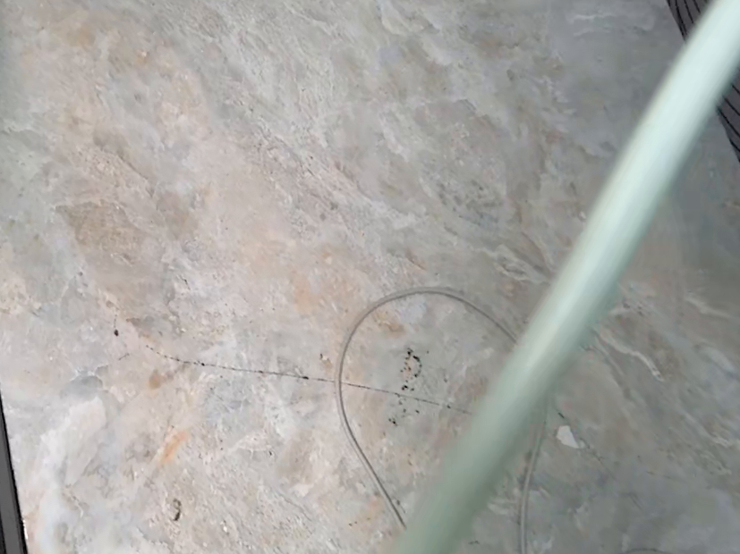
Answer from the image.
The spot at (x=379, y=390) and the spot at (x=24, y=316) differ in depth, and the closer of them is the spot at (x=24, y=316).
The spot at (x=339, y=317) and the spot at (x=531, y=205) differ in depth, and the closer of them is the spot at (x=339, y=317).
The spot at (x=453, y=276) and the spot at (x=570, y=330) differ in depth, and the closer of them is the spot at (x=570, y=330).
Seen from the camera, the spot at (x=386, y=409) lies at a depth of 45.2 centimeters.
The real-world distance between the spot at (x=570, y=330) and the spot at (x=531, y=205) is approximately 50.5 centimeters.
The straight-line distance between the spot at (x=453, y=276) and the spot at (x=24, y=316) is 32.6 centimeters.
